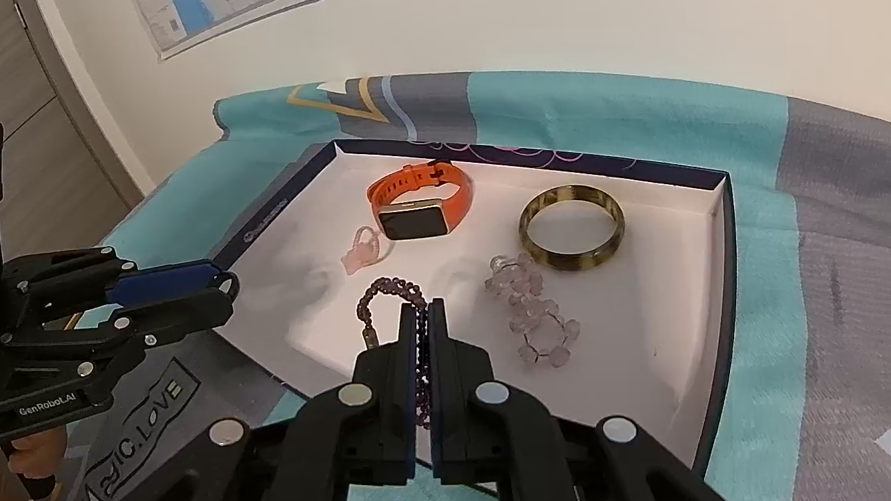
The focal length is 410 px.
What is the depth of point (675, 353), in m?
0.151
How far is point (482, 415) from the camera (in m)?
0.075
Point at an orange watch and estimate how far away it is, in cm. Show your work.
Pixel: (432, 217)
Endpoints: (372, 208), (472, 192)
Size in pixels = √((472 − 372)² + (208 − 192)²) = 101 px
True size ≈ 6.5 cm
Depth = focal length × true size / size in pixels = 410 × 6.5 / 101 = 26.4 cm
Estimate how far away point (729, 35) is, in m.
0.195
